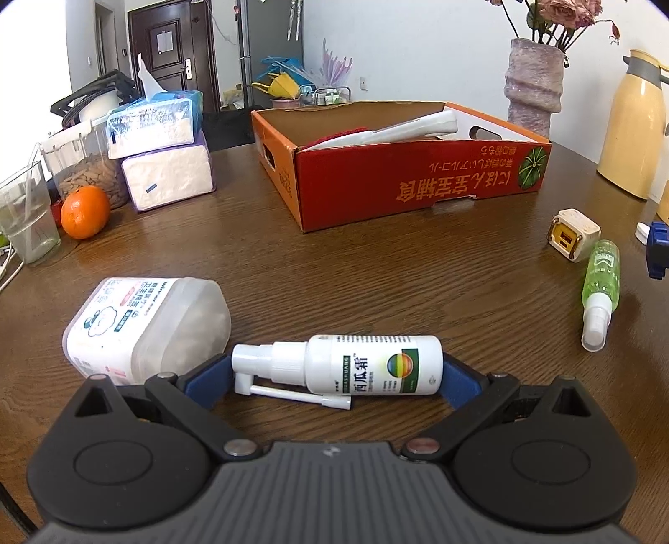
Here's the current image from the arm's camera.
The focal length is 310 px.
Please compare the spot at <139, 214> and the spot at <383, 242> and say which is nearer to the camera.
The spot at <383, 242>
Can you estimate how far the spot at <139, 214> is from the spot at <394, 259>?
29 centimeters
Looking from the camera, how much further away is the spot at <221, 44> than the spot at <149, 82>?
289 centimeters
By how much does the camera's distance to the spot at <170, 37> exceed its distance to the spot at <394, 259>?
256 centimeters
Is the spot at <175, 72> less than 130 centimeters from the camera? (yes/no)
No
Measure how far the spot at <149, 82> and the spot at <221, 44> are from each other.
433 centimeters
Give me the direct distance from the spot at <175, 72> to the spot at <170, 37>.
55 centimeters
